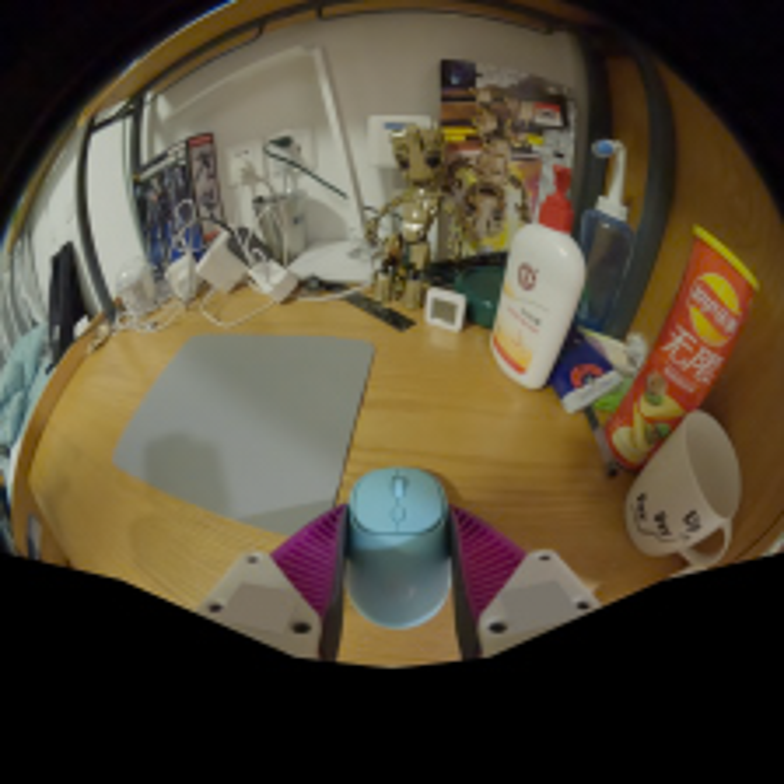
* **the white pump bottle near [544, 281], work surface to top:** 166 mm
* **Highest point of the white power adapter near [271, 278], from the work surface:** 43 mm
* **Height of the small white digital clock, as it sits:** 42 mm
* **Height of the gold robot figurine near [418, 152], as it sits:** 213 mm
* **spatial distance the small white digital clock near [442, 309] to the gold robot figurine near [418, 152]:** 200 mm
